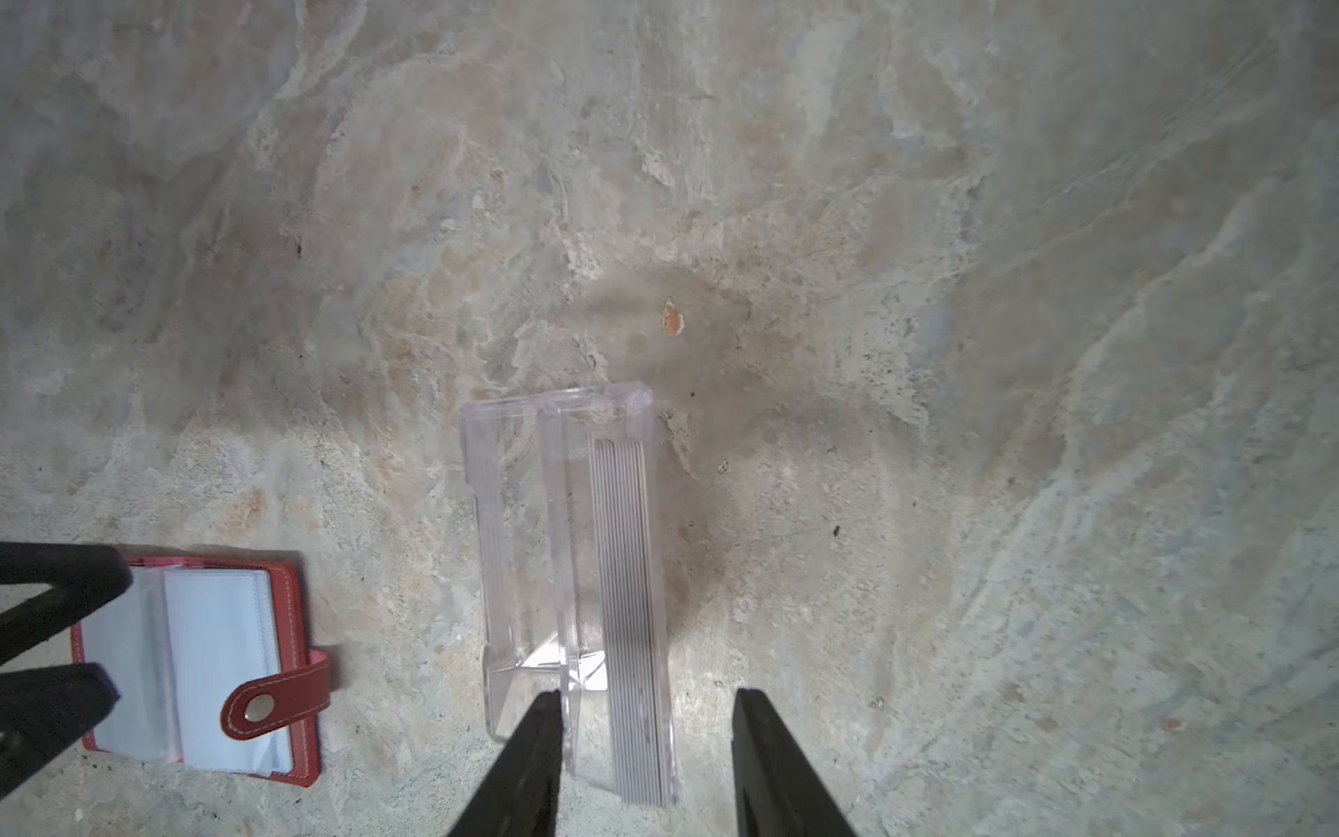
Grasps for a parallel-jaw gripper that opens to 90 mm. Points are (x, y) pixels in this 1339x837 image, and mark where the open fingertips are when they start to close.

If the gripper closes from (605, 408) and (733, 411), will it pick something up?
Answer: No

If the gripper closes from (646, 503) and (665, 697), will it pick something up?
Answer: No

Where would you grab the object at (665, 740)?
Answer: [[584, 647], [733, 551]]

